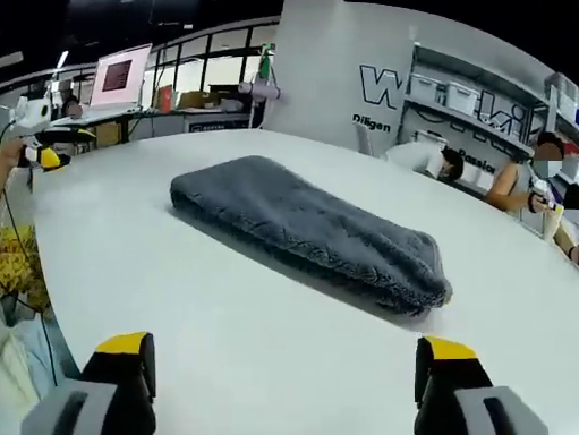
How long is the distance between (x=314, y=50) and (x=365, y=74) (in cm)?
69.7

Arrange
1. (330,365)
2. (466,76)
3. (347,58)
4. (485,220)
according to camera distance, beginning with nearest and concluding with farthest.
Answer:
(330,365) < (485,220) < (466,76) < (347,58)

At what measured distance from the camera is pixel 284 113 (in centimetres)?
286.2

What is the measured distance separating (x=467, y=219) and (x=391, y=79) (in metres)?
2.39

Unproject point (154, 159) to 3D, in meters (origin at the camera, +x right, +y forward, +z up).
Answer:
(-0.355, 0.546, 0.157)

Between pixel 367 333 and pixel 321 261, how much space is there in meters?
0.08

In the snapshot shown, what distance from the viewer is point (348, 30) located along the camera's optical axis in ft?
7.07

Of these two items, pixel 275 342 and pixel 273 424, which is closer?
pixel 273 424

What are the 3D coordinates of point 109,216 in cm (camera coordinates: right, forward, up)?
(-25.9, 27.3, 0.3)

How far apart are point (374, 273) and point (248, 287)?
116 mm

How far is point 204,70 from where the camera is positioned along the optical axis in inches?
149.43

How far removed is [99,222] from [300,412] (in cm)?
32.9

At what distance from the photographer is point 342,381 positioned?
0.448 ft

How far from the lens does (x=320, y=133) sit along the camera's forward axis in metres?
2.80

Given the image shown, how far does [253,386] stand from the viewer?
0.13m

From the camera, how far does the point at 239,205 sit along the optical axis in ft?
0.90

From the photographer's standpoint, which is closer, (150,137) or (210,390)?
(210,390)

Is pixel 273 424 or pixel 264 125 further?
pixel 264 125

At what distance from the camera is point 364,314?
0.655ft

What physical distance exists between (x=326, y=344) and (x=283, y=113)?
3.06 metres

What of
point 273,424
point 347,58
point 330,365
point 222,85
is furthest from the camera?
point 222,85

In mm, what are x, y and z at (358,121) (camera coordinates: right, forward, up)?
(812, 2567, 1129)

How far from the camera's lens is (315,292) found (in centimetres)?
21.8
